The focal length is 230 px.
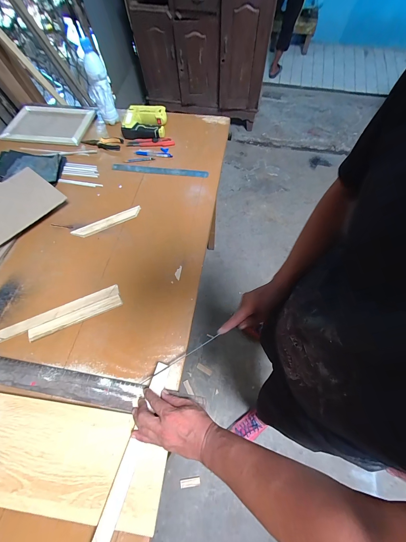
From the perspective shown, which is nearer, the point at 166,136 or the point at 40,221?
the point at 40,221

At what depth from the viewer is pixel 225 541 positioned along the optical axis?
0.95m

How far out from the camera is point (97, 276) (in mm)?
599

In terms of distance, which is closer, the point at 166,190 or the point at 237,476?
the point at 237,476

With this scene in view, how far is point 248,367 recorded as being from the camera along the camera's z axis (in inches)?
48.36

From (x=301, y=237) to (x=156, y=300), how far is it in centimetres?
36.2

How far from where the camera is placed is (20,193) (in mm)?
619

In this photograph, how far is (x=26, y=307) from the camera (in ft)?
1.81

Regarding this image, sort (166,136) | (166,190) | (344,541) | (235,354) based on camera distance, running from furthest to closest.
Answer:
(235,354)
(166,136)
(166,190)
(344,541)

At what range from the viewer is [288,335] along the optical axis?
0.33m

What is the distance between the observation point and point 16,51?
81.6 centimetres

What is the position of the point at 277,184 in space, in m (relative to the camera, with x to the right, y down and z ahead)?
(0.600, -0.697, 1.825)

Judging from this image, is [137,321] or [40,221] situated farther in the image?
[40,221]

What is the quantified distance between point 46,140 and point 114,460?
97.0 centimetres

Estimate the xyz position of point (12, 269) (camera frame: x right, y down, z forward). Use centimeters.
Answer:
(-49.5, -0.5, 59.8)

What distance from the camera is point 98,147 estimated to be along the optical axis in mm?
804

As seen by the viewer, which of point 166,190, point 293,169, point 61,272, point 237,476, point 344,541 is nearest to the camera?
point 344,541

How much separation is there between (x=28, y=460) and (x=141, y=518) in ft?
0.73

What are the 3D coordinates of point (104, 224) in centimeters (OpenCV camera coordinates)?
(-28.0, -13.2, 65.2)

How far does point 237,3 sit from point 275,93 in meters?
0.99

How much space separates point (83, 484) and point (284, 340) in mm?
424

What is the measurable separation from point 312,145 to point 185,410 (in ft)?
7.74

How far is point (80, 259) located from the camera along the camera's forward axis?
62.0cm
